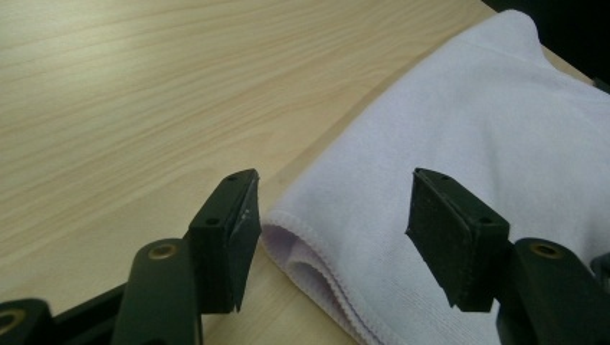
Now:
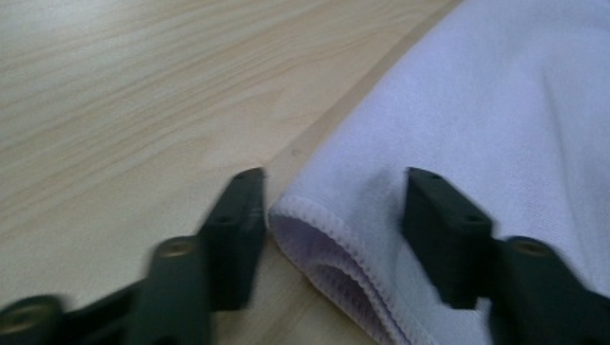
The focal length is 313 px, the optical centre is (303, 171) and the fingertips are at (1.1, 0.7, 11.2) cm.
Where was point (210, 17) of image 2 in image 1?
[216, 74]
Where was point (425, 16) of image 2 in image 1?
[391, 72]
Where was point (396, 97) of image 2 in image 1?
[360, 137]
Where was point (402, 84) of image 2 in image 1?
[365, 127]
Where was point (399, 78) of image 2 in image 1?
[363, 122]
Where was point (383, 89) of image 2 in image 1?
[350, 131]
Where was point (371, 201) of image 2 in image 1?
[337, 215]
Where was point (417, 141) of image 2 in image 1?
[376, 172]
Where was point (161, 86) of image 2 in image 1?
[177, 129]
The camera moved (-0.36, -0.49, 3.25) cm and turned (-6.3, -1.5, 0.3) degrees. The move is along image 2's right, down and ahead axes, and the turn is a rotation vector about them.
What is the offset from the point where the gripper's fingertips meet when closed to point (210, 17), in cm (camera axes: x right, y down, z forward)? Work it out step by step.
In image 1: (216, 74)
Lens distortion: small
Without the rotation = (216, 74) rotated by (6.3, 1.5, -0.3) degrees = (221, 36)
Disparity in y = 36 - 17 = 19 px
Pixels from centre = 36 - 171 = -135 px
Depth = (focal length * move down - pixels from centre * move ahead) / disparity = (313 * (-0.49) - (-135) * 3.25) / 19 = (-153.37 - (-438.75)) / 19 = 285.38 / 19 = 15.0 cm
Right of the camera = (x - centre x) * depth / focal length = (210 - 303) * 15.0 / 313 = -4.5 cm
Down from the camera = (y - centre y) * depth / focal length = (17 - 171) * 15.0 / 313 = -7.4 cm
Offset = (right, down, depth) - fingertips = (-4.5, -7.4, 15.0) - (1.1, 0.7, 11.2) = (-5.6, -8.1, 3.8) cm
Between the fingers? no
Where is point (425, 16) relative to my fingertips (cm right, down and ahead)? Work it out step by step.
In image 1: (391, 72)
Lens distortion: small
Without the rotation = (391, 72) rotated by (6.3, 1.5, -0.3) degrees = (403, 31)
Disparity in x = 403 - 425 = -22 px
Pixels from centre = 403 - 303 = 100 px
Depth = (focal length * move right - pixels from centre * move ahead) / disparity = (313 * (-0.36) - 100 * 3.25) / (-22) = (-112.68 - 325) / (-22) = -437.68 / (-22) = 19.9 cm
Right of the camera ~ 7.8 cm
Down from the camera ~ -10.0 cm
Offset = (right, down, depth) - fingertips = (7.8, -10.0, 19.9) - (1.1, 0.7, 11.2) = (6.7, -10.7, 8.7) cm
Between the fingers? no
